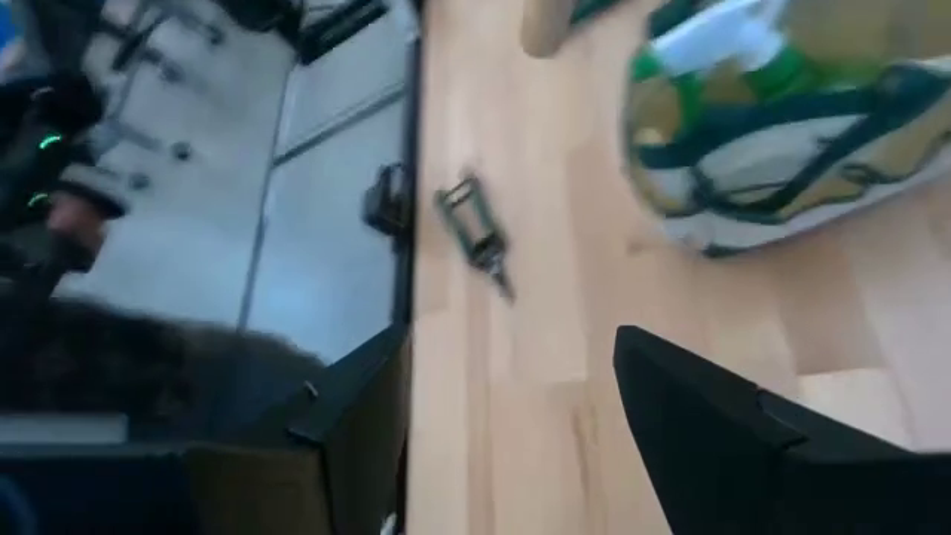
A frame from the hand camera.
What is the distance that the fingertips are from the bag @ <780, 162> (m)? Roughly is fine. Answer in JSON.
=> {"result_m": 0.24}
